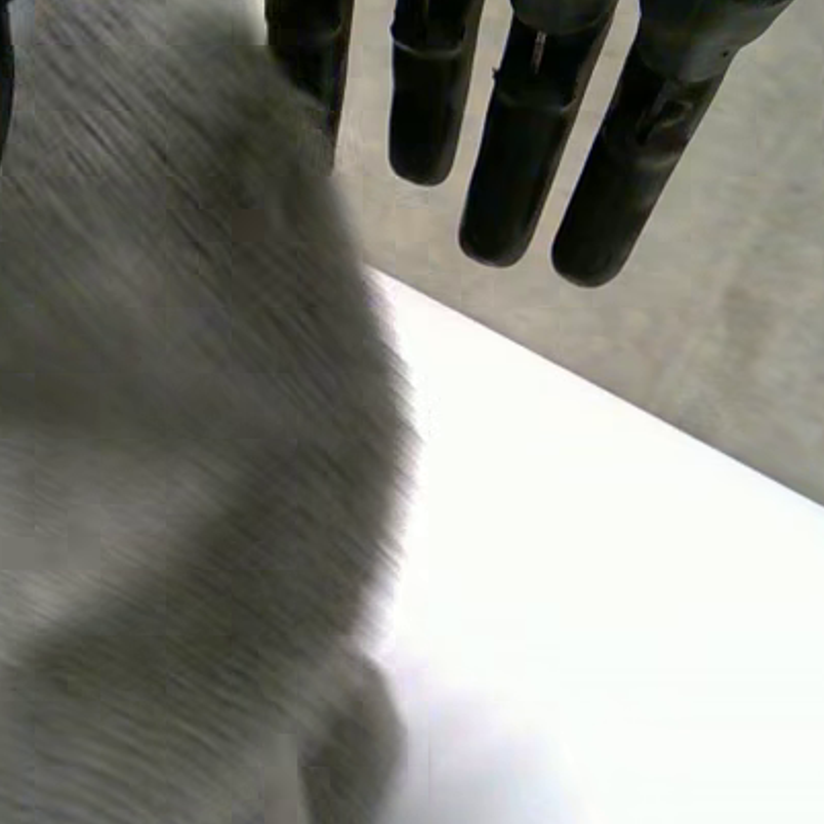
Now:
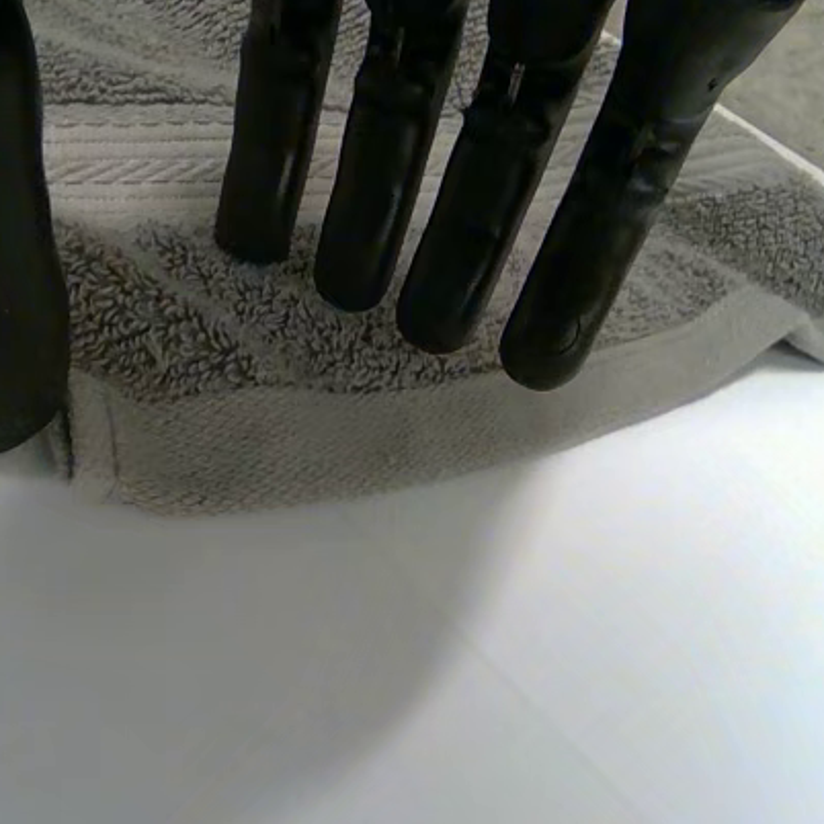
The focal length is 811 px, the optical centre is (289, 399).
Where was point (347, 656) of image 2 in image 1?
out of view
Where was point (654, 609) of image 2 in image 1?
out of view
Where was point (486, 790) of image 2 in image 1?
out of view
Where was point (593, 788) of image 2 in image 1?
out of view
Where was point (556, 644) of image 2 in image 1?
out of view
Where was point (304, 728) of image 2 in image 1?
out of view
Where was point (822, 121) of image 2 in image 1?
out of view
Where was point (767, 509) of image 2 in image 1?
out of view
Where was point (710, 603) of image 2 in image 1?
out of view
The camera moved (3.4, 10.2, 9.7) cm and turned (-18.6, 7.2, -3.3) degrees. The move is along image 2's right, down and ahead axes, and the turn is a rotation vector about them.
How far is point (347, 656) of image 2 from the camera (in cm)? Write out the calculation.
Match in image 1: out of view, so can't triangulate
Depth by eye: about 11.2 cm
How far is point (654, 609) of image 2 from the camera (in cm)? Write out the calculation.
Match in image 1: out of view, so can't triangulate
Depth by eye: about 13.8 cm
